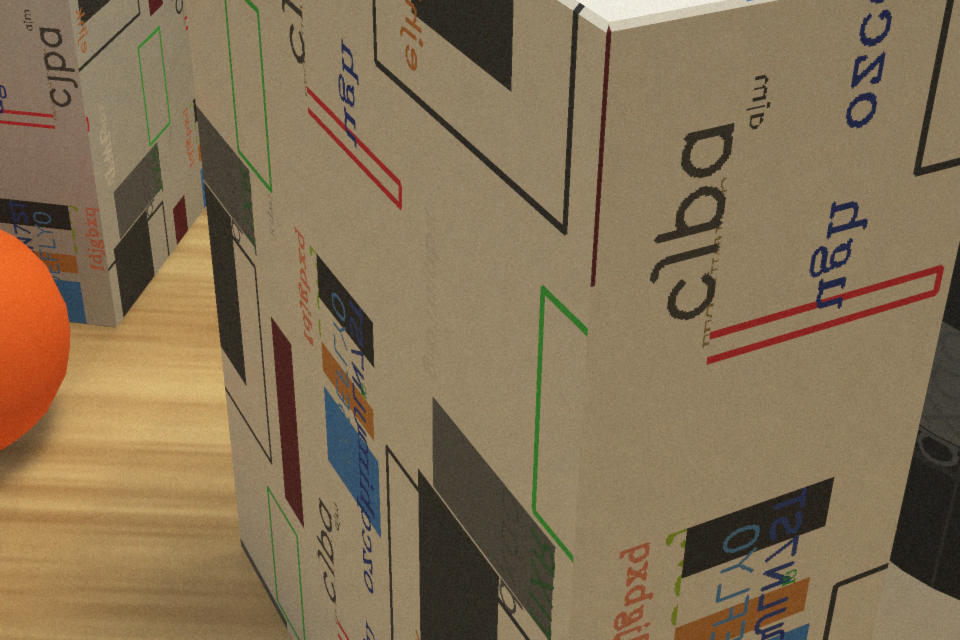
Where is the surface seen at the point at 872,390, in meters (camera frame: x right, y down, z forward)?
(0.056, 0.010, 0.208)

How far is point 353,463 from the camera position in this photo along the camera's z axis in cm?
27.7

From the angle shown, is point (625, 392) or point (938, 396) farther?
point (938, 396)

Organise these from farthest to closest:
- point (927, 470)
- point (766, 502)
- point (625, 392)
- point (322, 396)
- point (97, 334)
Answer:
point (97, 334) > point (927, 470) > point (322, 396) > point (766, 502) > point (625, 392)

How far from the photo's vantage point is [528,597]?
0.214m

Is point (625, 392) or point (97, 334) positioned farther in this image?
point (97, 334)

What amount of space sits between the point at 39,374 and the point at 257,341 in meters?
0.106

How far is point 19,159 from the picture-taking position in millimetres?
448

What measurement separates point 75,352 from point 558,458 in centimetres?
30.6

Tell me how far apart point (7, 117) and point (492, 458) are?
0.281 metres

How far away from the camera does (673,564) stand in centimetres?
20.7

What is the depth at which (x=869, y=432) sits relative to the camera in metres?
0.212

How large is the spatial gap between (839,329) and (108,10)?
1.011 ft

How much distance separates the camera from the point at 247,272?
31.4 cm

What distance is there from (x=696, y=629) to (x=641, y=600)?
15mm

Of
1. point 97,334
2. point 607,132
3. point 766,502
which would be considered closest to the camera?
point 607,132

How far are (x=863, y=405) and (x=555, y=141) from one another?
6.8 centimetres

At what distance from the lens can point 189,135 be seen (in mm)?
520

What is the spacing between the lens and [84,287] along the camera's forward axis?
1.541 ft

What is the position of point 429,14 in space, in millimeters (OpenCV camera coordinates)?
(-7, -41, 195)

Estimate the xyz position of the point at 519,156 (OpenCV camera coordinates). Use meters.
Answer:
(0.005, -0.020, 0.181)

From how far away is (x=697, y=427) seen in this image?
0.194 metres
